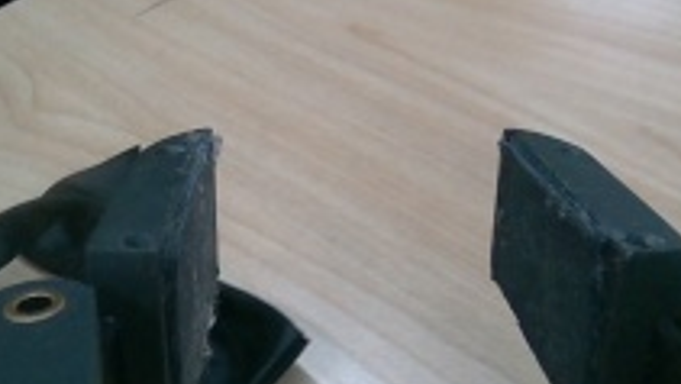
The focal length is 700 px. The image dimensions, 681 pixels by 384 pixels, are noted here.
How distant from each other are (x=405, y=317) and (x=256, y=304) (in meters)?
0.039

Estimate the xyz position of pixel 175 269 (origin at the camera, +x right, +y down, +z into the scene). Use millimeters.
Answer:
(-17, 8, 70)

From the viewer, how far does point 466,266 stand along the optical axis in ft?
0.629

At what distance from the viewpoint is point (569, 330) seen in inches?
3.15

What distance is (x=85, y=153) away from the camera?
243 millimetres

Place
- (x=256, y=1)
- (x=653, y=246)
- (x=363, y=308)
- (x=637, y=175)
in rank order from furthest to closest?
(x=256, y=1), (x=637, y=175), (x=363, y=308), (x=653, y=246)

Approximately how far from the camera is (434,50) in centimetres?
26.3

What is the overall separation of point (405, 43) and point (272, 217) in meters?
0.097

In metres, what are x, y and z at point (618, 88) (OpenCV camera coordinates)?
(0.092, -0.034, 0.236)

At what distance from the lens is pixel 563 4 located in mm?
274

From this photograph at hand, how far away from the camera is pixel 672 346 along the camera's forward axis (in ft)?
0.235

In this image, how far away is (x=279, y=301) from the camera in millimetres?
189

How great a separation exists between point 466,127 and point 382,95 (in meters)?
0.034

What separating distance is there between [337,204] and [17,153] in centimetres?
12.2

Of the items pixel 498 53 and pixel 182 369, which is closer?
pixel 182 369

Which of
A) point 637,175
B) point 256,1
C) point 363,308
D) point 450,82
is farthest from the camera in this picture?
point 256,1

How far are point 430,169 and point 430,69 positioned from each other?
0.052m

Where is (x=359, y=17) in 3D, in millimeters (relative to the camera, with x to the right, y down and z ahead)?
(8, -71, 285)

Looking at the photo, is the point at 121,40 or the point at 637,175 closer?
the point at 637,175

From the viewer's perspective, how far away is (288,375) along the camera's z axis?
174 mm

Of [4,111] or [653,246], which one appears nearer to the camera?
[653,246]

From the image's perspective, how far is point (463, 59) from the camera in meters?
0.257

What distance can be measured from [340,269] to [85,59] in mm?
161
